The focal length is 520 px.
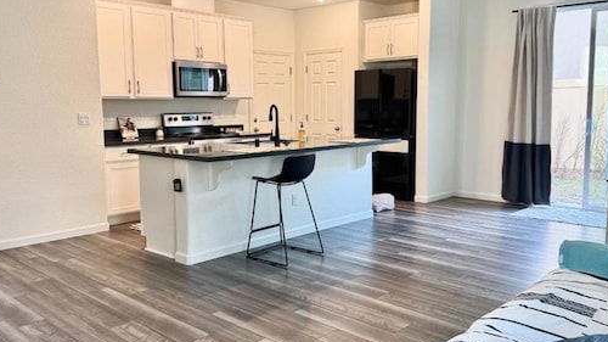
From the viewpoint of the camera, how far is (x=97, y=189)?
5.21 meters

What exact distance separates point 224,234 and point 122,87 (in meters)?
2.27

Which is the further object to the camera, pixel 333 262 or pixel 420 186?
pixel 420 186

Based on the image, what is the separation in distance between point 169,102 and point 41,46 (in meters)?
1.96

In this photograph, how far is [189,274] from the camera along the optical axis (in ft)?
12.9

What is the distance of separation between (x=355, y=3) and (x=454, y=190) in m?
2.89

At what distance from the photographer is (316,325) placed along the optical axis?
3.03 meters

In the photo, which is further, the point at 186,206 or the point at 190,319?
the point at 186,206

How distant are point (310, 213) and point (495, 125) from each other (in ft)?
9.86

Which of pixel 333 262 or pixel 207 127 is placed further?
pixel 207 127

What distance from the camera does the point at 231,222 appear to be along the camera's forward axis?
446 cm

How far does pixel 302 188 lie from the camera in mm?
5066

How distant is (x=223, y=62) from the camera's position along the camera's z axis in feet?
21.6

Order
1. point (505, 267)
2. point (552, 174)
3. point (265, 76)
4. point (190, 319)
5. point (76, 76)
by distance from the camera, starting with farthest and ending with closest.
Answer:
point (265, 76)
point (552, 174)
point (76, 76)
point (505, 267)
point (190, 319)

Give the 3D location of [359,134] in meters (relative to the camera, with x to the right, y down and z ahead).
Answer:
(0.76, -0.50, 7.13)

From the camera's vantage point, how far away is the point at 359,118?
7.10 m

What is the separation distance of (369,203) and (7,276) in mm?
3520

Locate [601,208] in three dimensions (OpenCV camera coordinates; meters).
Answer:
(3.41, 0.43, 5.96)

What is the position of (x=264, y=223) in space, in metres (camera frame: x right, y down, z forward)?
(-0.36, 0.47, 4.75)

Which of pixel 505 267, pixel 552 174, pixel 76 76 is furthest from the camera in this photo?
pixel 552 174

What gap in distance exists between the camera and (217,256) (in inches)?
171

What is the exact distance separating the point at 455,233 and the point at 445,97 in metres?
2.32

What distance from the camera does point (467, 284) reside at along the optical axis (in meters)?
3.67
